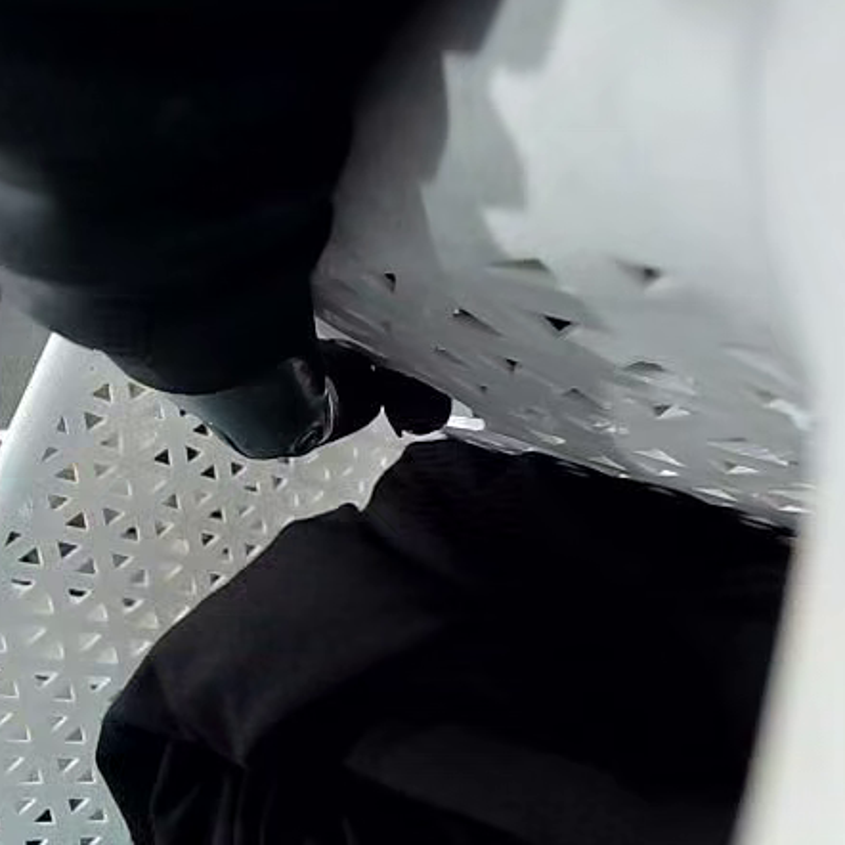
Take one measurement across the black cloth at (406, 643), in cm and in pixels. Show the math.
Actual size ≈ 16.3 cm
Endpoints: (159, 643), (771, 643)
Apparent size = 771 - 159 = 612 px
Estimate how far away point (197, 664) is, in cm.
14.7
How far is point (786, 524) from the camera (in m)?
0.124
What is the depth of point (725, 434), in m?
0.086
